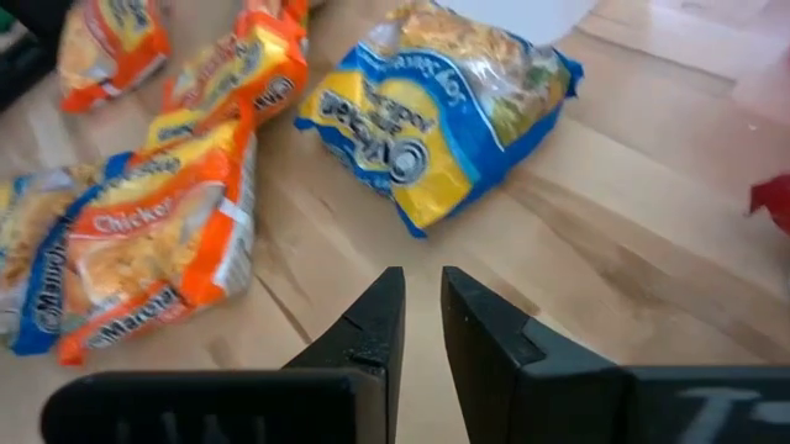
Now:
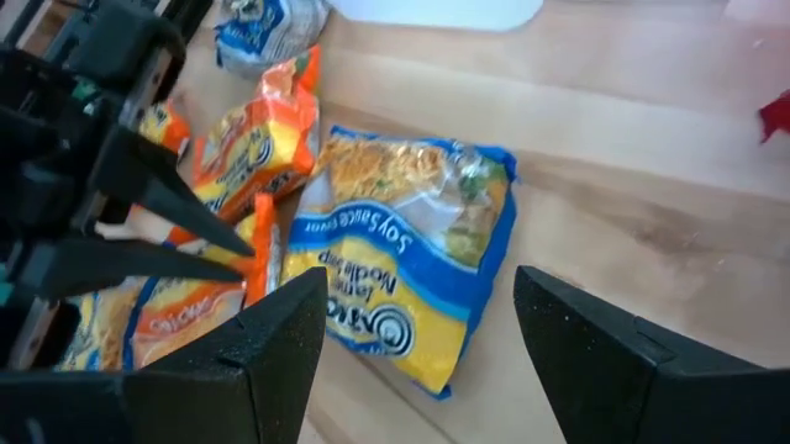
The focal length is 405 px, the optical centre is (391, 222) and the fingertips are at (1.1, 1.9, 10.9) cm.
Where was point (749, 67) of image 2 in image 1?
[742, 148]
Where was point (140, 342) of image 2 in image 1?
[76, 242]
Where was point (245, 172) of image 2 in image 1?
[227, 90]
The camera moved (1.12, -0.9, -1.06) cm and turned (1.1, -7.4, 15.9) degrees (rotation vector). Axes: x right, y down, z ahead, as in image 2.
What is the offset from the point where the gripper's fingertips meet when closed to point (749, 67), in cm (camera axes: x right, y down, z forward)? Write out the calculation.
Match in image 1: (742, 148)
Lens distortion: small
Corrected for the turn = (742, 148) rotated by (-1.1, 7.4, -15.9) degrees = (803, 34)
Shift in x = 803 - 749 = 54 px
Pixels from centre = 803 - 391 = 412 px
Depth = (focal length * move right - pixels from centre * move ahead) / shift = (405 * 1.12 - 412 * (-1.06)) / 54 = (453.6 - (-436.72)) / 54 = 890.32 / 54 = 16.5 cm
Right of the camera: about 14.8 cm
Down from the camera: about -6.4 cm
From the fingertips = (right, down, depth) - fingertips = (14.8, -6.4, 16.5) - (1.1, 1.9, 10.9) = (13.7, -8.3, 5.6) cm
If I closed now, would that point be between the fingertips? no
